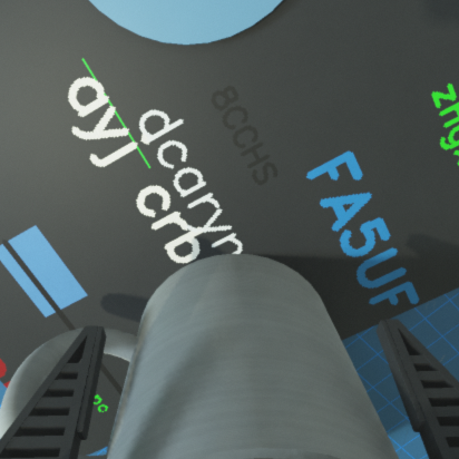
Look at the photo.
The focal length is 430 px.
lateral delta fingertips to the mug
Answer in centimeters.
Around 0.4 centimeters left.

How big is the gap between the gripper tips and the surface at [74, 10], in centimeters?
12.8 centimeters away.

